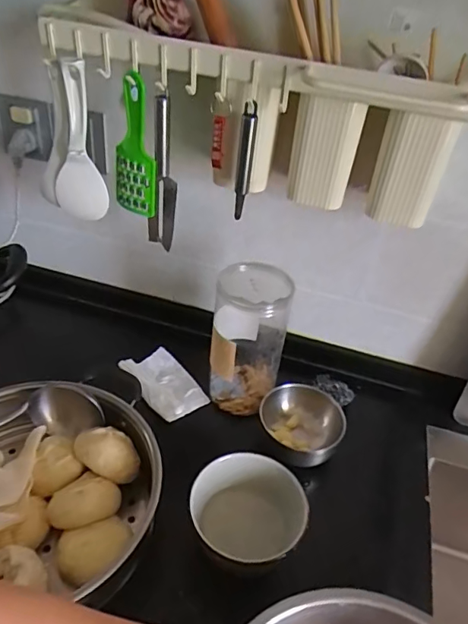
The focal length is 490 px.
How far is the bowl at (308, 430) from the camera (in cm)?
64.1
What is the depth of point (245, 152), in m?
0.567
